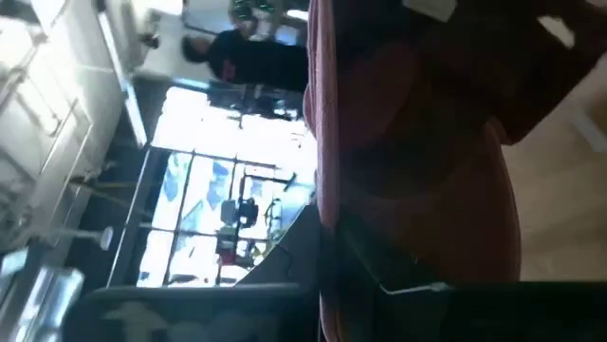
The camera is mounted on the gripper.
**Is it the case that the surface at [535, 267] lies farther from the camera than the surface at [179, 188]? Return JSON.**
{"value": false}

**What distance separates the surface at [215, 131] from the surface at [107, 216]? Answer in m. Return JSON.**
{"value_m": 1.79}

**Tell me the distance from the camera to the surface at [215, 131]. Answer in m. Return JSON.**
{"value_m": 4.37}

